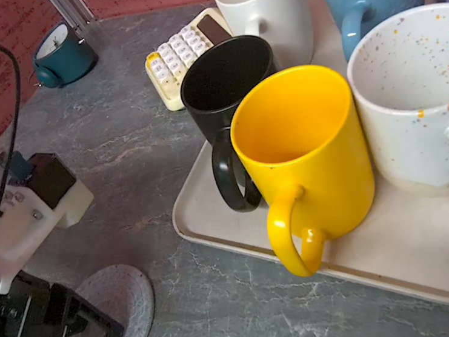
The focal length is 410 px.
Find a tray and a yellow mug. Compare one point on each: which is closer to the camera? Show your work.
Tray: pixel (433, 250), depth ≈ 27.5 cm
Yellow mug: pixel (296, 131), depth ≈ 31.1 cm
Comparison: 27.5 < 31.1
Closer: tray
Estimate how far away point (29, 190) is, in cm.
27.8
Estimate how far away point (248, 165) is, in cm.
25.7
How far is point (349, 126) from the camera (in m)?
0.242
